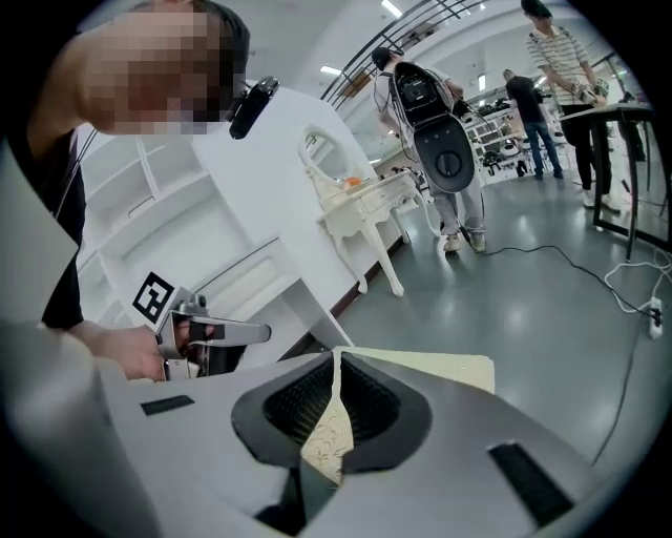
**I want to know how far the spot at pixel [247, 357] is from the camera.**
0.868 meters

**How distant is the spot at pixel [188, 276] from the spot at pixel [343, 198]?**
1.210 meters

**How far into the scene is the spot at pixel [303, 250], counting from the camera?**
1.148 meters

